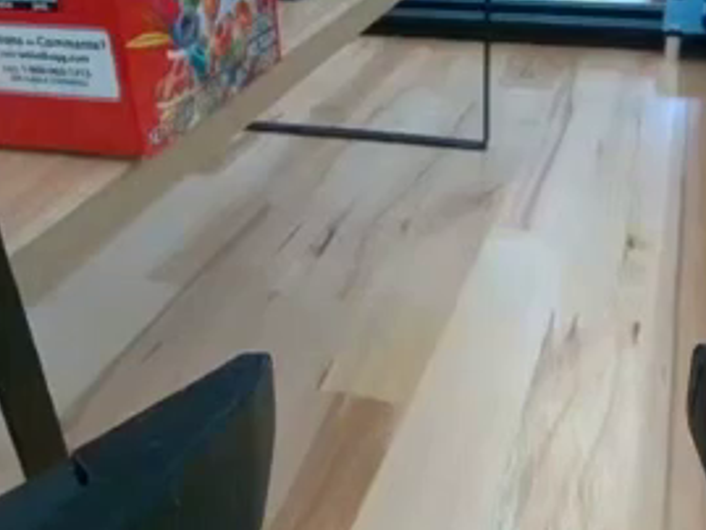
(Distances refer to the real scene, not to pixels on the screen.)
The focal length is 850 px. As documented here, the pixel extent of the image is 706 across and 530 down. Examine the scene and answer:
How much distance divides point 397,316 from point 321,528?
0.406ft

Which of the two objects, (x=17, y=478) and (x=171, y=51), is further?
(x=17, y=478)

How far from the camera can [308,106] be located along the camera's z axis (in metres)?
0.625

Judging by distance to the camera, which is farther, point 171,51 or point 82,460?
point 171,51

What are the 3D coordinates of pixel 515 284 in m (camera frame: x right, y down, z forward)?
(0.079, 0.009, 0.405)

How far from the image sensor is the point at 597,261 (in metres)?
0.416

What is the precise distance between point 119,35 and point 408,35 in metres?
0.623

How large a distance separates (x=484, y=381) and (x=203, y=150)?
0.589ft

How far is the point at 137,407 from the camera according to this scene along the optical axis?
347mm

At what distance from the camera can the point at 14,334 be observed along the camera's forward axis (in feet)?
0.497

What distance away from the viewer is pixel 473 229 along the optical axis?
453 millimetres

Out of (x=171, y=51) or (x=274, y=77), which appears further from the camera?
(x=274, y=77)

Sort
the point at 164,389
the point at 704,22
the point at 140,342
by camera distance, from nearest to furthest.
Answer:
the point at 164,389 → the point at 140,342 → the point at 704,22

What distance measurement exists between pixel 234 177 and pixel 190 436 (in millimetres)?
456

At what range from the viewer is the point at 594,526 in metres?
0.278

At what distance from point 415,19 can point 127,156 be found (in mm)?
617

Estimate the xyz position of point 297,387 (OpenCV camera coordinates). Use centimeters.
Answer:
(-2.2, 5.0, 35.1)

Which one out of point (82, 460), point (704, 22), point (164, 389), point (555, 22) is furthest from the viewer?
point (555, 22)

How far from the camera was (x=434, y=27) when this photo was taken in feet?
2.474

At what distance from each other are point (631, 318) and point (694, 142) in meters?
0.208

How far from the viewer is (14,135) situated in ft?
0.619

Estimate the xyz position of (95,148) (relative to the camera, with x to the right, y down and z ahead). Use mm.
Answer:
(-54, -25, 184)

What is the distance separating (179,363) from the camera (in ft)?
1.217
